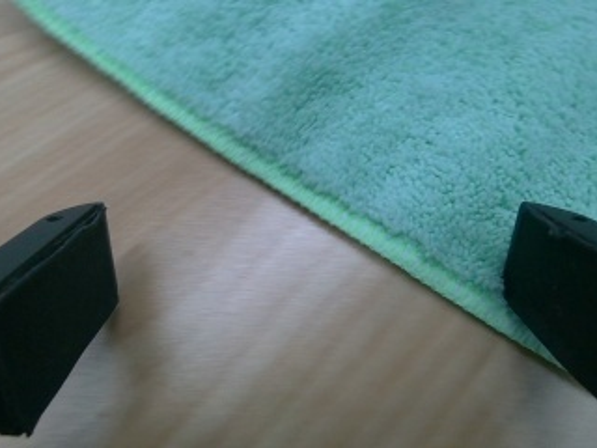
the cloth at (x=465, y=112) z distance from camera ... 11 cm
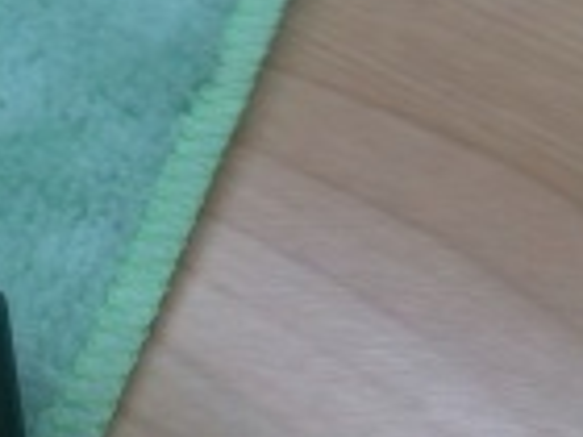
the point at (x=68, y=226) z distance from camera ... 11 cm
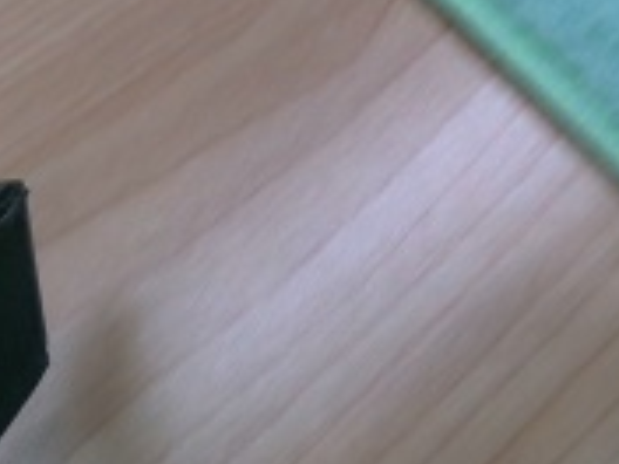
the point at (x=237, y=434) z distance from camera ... 11 cm
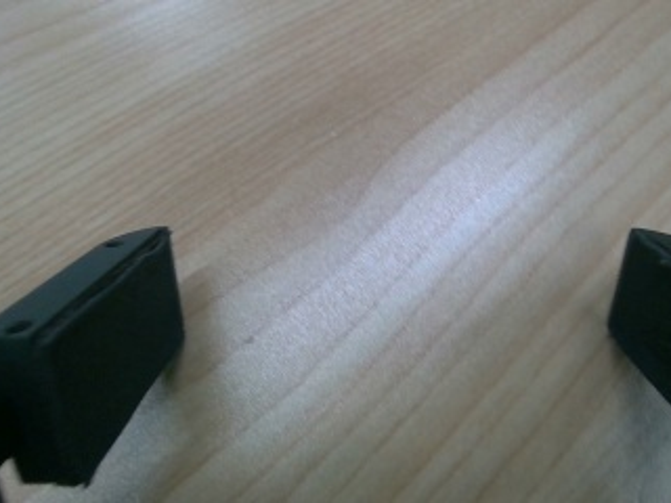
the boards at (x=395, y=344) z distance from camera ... 10 cm
